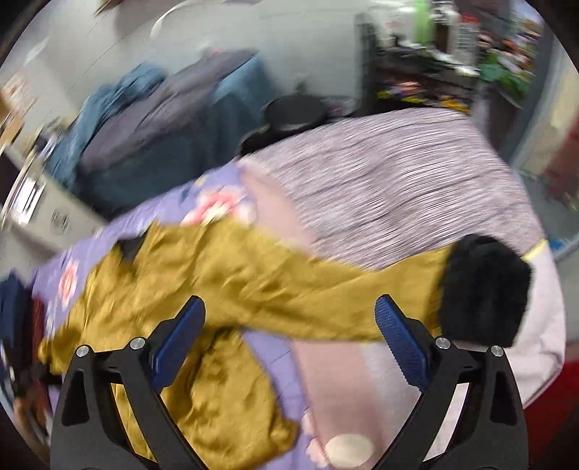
[request] what's the real distance the point at (147, 85) to the point at (214, 309)
Report lengths in millimeters. Roughly is fine. Leave out the unit.
[reply] 1399
[request] I want to know how far the point at (436, 151) is from the camera. Report lengths in millimeters. Roughly is fine. Leave out the unit.
[reply] 292
[request] Depth to the point at (147, 85), please. Report lengths in millimeters. Roughly is fine. Leave out the unit.
[reply] 931
[request] Check whether the distance from the camera to the point at (333, 267) is below 700 mm. (Y/N)
[reply] Y.
[request] How do the point at (214, 309) and the point at (298, 123) compare, which is closer to the camera?
[reply] point at (214, 309)
[request] closest to cam between the point at (291, 315) and the point at (161, 251)?
[reply] point at (291, 315)
[request] Not the pixel distance, the real one: how far is the point at (291, 315) from the point at (161, 251)? Report lengths in millimeters. Roughly is fine. Leave out the unit.
[reply] 275
